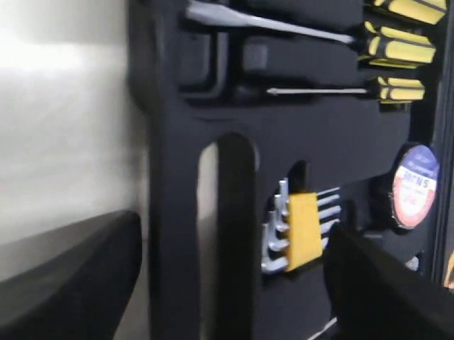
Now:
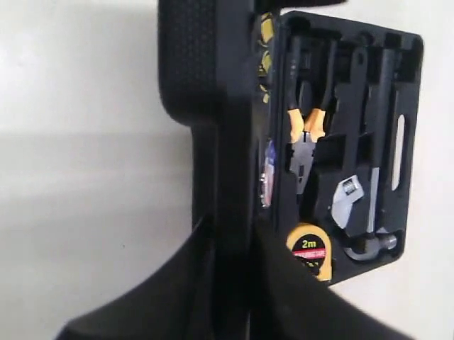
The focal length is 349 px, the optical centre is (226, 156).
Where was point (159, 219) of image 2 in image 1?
out of view
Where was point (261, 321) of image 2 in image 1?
on the gripper
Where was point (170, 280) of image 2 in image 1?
on the gripper
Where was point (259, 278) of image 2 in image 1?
on the gripper
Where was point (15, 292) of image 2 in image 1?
out of view
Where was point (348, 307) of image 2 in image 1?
on the gripper
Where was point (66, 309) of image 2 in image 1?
out of view
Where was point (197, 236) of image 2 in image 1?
on the gripper
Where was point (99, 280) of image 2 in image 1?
out of view
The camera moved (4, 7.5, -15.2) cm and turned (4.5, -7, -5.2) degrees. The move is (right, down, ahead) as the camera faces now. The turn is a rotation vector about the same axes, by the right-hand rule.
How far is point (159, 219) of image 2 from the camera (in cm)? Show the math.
Match in image 1: out of view, so can't triangulate
Estimated depth ≈ 29.8 cm
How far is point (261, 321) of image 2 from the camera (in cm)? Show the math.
Match in image 1: it moves with the camera, so can't triangulate
Estimated depth ≈ 8.7 cm
